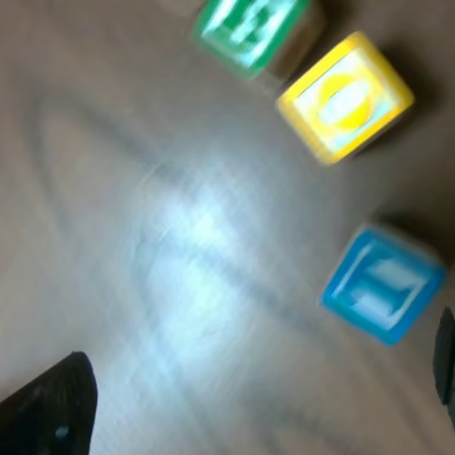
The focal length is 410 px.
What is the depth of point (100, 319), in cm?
21.2
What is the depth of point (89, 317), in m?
0.21
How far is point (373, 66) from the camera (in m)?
0.13
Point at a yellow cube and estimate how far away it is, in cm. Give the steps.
Pixel: (340, 105)
Edges: (315, 65), (374, 136)
Span in pixels = √((374 - 315)² + (136 - 65)²) = 92 px
True span ≈ 3.0 cm
Depth = focal length · true span / span in pixels = 410 · 3.0 / 92 = 13.4 cm
